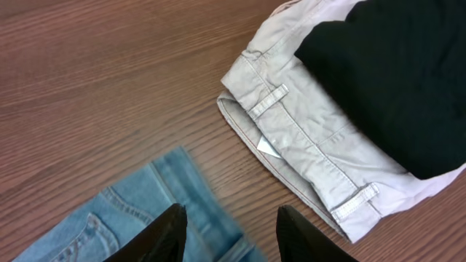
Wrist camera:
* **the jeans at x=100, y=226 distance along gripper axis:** 11.7 centimetres
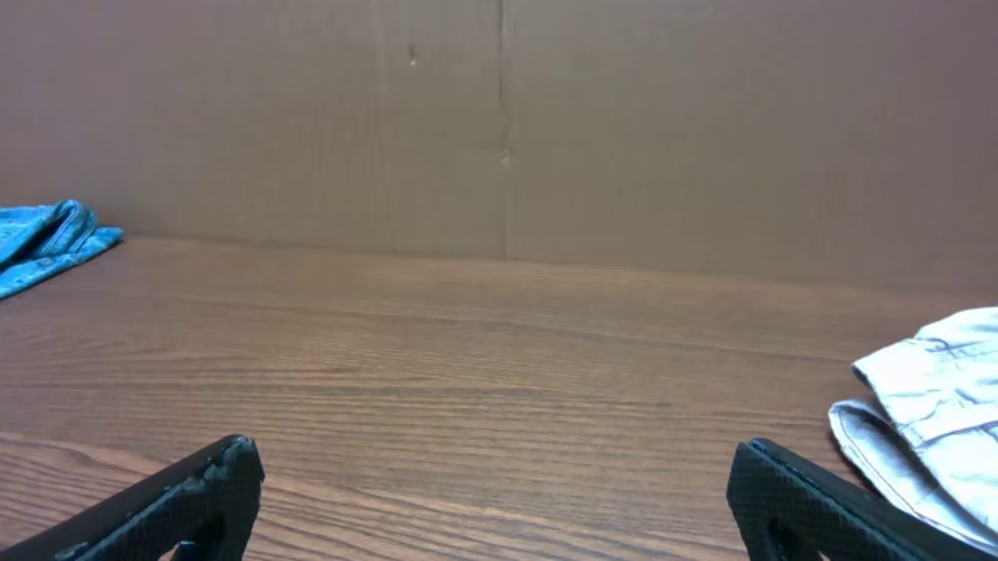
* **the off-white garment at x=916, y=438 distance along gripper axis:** 16.0 centimetres
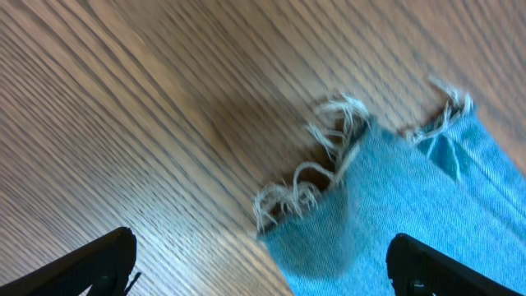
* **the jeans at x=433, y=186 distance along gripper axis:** 5.1 centimetres
